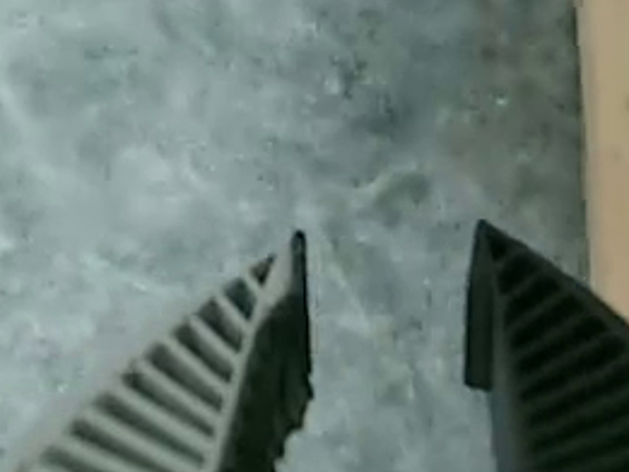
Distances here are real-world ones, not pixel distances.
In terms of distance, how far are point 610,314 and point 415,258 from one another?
0.207ft

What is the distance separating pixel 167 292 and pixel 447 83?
0.180 feet

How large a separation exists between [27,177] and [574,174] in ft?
0.282

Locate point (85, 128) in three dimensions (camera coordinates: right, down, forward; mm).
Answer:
(-36, -17, 174)

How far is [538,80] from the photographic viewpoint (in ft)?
0.554

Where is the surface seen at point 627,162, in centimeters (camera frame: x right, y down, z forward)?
(4.7, -1.1, 16.1)

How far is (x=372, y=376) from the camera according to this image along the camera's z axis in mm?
175

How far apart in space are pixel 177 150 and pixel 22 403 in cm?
4.6

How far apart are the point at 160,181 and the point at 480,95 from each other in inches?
2.06

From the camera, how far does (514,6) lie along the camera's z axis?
0.551ft

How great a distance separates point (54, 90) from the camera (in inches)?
6.85

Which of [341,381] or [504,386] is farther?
[341,381]

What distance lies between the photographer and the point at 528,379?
10.5 centimetres

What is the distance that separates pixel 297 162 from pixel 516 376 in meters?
0.074

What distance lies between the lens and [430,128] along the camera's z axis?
6.72 inches

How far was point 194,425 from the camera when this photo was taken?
10.0cm

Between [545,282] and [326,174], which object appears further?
[326,174]

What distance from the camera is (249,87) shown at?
17.2 cm

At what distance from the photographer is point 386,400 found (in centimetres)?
17.5

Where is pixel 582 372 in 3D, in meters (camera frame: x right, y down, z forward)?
(0.026, 0.013, 0.104)
